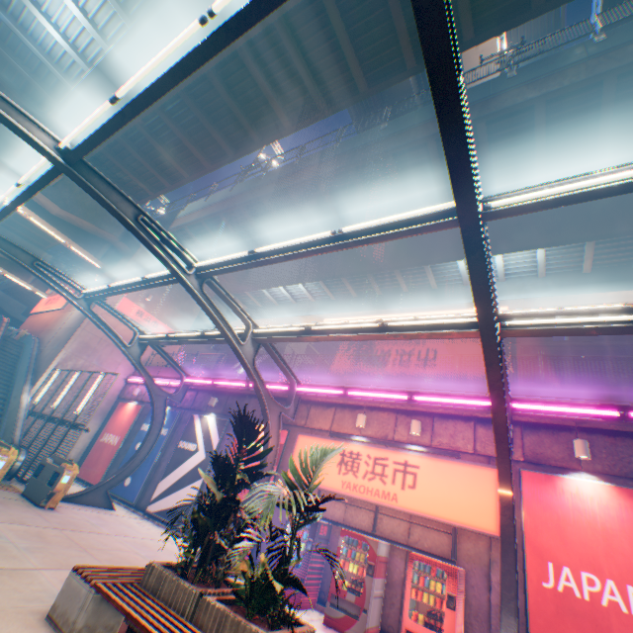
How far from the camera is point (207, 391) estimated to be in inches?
651

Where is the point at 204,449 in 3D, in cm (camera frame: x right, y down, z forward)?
(-502, 595, 1416)

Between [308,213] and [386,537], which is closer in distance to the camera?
[386,537]

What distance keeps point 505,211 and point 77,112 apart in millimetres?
17827

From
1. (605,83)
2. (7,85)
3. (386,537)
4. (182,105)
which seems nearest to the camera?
(386,537)

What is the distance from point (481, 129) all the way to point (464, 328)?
28.9 ft

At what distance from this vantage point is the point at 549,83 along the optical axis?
10492 millimetres

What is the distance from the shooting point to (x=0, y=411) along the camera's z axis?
50.7 feet

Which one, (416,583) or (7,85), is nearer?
(416,583)

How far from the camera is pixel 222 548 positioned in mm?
4883

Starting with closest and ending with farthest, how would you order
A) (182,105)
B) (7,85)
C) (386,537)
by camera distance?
(386,537) → (182,105) → (7,85)

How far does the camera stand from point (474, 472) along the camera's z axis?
8672 mm

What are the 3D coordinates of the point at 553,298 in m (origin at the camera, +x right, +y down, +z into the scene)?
(11.60, -0.90, 15.50)

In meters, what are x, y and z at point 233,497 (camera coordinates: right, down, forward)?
(-1.32, 2.91, 5.07)

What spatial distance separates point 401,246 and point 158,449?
50.9 feet

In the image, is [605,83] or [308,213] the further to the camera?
[308,213]

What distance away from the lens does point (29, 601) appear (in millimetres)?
4691

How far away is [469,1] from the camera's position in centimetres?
926

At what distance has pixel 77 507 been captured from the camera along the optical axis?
11.4 metres

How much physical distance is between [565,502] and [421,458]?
3.40 meters

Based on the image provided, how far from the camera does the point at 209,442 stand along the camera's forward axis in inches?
561

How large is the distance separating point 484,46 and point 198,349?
30.8 m

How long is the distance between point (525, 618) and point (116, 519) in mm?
12759
